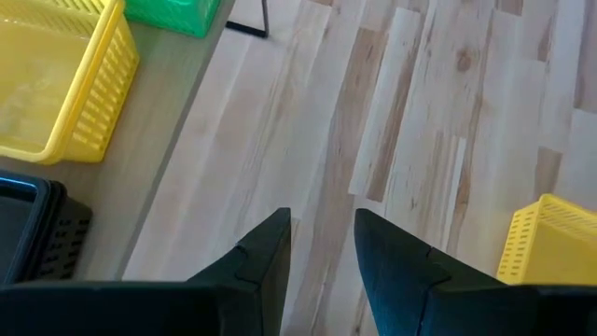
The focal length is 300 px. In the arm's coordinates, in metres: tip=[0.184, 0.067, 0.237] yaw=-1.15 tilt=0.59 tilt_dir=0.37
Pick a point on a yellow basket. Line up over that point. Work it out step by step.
Yellow basket: at (550, 248)
Spot straight below the gripper: (304, 238)
Offset right in the image ≈ 0.299 m
Offset up in the image ≈ -0.014 m
Image right, in the arm's axes = (cos(yaw), sin(yaw)) = (cos(-1.15), sin(-1.15)) = (0.408, -0.913)
Image up, in the arm's axes = (-sin(yaw), cos(yaw)) = (0.913, 0.408)
Move = offset right * image right + offset up * image up = 0.299 * (0.408, -0.913) + (-0.014) * (0.913, 0.408) = (0.109, -0.279) m
Target = tip + move = (0.184, 0.067) + (0.109, -0.279) = (0.293, -0.212) m
Length of the move = sqrt(0.109^2 + (-0.279)^2) = 0.300 m
Lined up before moving (within 0.02 m)? 0.300 >= 0.02, so no
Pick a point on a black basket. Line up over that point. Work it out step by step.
Black basket: at (44, 218)
Spot straight below the gripper: (304, 238)
Offset right in the image ≈ -0.145 m
Offset up in the image ≈ 0.007 m
Image right, in the arm's axes = (cos(yaw), sin(yaw)) = (cos(-1.15), sin(-1.15)) = (0.408, -0.913)
Image up, in the arm's axes = (-sin(yaw), cos(yaw)) = (0.913, 0.408)
Move = offset right * image right + offset up * image up = -0.145 * (0.408, -0.913) + 0.007 * (0.913, 0.408) = (-0.053, 0.135) m
Target = tip + move = (0.184, 0.067) + (-0.053, 0.135) = (0.131, 0.202) m
Length of the move = sqrt((-0.053)^2 + 0.135^2) = 0.145 m
Lined up before moving (within 0.02 m)? 0.145 >= 0.02, so no
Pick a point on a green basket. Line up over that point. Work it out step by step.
Green basket: at (183, 17)
Spot straight below the gripper: (304, 238)
Offset right in the image ≈ -0.095 m
Offset up in the image ≈ 0.158 m
Image right, in the arm's axes = (cos(yaw), sin(yaw)) = (cos(-1.15), sin(-1.15)) = (0.408, -0.913)
Image up, in the arm's axes = (-sin(yaw), cos(yaw)) = (0.913, 0.408)
Move = offset right * image right + offset up * image up = -0.095 * (0.408, -0.913) + 0.158 * (0.913, 0.408) = (0.105, 0.151) m
Target = tip + move = (0.184, 0.067) + (0.105, 0.151) = (0.289, 0.218) m
Length of the move = sqrt(0.105^2 + 0.151^2) = 0.184 m
Lined up before moving (within 0.02 m)? 0.184 >= 0.02, so no
